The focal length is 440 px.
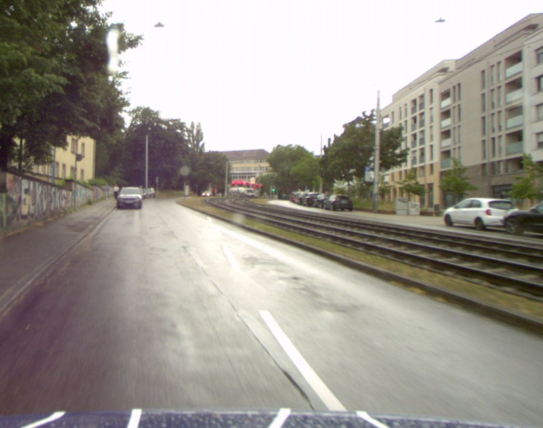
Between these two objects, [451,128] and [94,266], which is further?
[451,128]

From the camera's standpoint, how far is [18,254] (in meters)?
8.56

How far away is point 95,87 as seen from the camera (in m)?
13.1

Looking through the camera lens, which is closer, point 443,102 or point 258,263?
point 258,263

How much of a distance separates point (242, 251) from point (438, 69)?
247 ft

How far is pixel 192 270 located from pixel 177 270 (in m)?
0.29

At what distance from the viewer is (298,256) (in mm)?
11503

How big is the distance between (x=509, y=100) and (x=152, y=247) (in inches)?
2246

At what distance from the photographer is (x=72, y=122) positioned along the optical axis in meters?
13.7

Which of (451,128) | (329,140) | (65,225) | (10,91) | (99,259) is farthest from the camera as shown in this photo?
(451,128)

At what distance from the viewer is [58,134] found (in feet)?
46.8

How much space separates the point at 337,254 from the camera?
11247 millimetres

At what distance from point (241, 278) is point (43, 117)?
940cm

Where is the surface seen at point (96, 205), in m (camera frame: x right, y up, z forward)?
(-12.42, 0.51, 29.03)

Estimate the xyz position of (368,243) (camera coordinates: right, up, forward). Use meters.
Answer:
(2.72, -0.90, 15.58)

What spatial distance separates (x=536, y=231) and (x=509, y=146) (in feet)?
136

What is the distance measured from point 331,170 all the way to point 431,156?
102ft

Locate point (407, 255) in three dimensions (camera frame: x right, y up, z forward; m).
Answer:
(3.25, -1.07, 13.32)

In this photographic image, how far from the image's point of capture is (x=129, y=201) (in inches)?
1165

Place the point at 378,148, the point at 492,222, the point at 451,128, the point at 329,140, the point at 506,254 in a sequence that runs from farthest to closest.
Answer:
1. the point at 451,128
2. the point at 329,140
3. the point at 378,148
4. the point at 492,222
5. the point at 506,254

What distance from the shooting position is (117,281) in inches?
287

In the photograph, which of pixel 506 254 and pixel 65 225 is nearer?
pixel 506 254

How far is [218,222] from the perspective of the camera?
21.4 metres
